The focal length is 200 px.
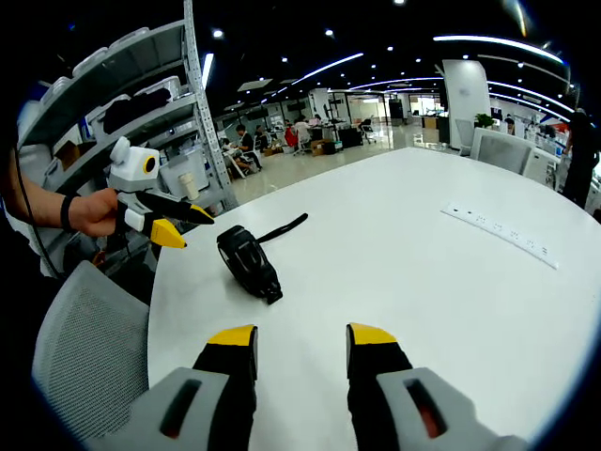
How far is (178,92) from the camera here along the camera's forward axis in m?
0.801

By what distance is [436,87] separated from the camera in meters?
4.076

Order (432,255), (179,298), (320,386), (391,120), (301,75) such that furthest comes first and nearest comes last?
1. (391,120)
2. (301,75)
3. (179,298)
4. (432,255)
5. (320,386)

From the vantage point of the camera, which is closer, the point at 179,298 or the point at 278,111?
the point at 179,298

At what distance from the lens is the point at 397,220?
13.90 inches

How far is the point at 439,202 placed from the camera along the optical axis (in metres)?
0.374

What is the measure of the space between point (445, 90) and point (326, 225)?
19.456ft

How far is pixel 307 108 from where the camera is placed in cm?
564.2

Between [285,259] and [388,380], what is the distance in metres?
0.281

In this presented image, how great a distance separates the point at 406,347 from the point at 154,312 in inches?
15.14

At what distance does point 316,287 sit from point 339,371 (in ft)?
0.401

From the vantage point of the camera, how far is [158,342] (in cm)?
20.3

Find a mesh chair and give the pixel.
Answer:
(80,377)

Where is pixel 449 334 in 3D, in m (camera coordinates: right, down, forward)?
(0.156, 0.111, 0.150)

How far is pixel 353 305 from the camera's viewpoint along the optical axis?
221 mm

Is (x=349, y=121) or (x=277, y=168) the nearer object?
(x=277, y=168)

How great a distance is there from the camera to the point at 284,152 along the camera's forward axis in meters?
5.525

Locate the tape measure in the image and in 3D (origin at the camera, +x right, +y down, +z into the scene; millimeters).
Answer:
[249, 262], at (-69, 39, 240)

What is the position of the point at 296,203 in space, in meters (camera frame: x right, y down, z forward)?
(-0.021, -0.073, 0.511)
